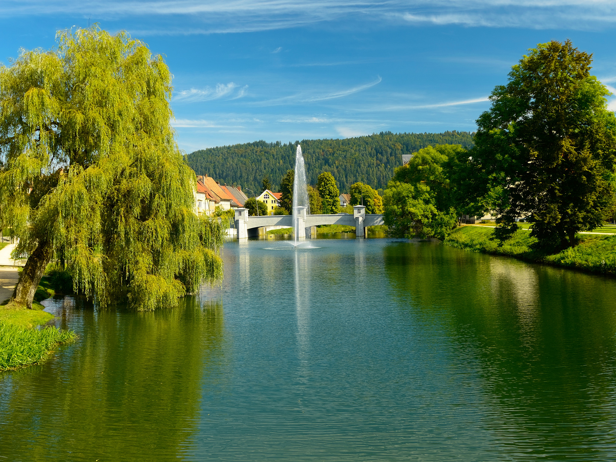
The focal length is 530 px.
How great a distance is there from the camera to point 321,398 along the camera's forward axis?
38.5 ft

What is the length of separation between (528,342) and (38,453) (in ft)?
43.6

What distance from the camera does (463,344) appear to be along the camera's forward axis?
52.9 feet

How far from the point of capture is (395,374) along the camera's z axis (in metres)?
13.4

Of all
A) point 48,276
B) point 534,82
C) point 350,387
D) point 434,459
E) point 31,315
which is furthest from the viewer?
point 534,82

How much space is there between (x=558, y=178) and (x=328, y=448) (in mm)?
30114

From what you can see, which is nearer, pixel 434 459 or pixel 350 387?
pixel 434 459

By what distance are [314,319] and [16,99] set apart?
44.3 ft

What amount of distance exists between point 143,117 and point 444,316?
1424cm

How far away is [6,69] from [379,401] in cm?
1772

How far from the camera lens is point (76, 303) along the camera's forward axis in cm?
2384

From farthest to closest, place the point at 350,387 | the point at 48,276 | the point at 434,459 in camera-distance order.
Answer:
1. the point at 48,276
2. the point at 350,387
3. the point at 434,459

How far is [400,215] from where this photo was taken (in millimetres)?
64405

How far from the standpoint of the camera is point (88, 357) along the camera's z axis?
15044mm

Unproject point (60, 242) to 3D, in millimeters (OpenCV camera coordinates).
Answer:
(-8697, 415, 18426)

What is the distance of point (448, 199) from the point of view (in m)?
60.9

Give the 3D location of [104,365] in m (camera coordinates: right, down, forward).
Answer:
(-5.54, 3.66, 14.28)

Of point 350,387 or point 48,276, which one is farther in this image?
point 48,276

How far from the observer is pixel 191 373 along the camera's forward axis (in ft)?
44.9

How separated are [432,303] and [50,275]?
67.8 feet

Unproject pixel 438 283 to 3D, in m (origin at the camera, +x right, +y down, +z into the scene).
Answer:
(7.09, 2.87, 28.92)

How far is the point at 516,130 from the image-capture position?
35.5 m
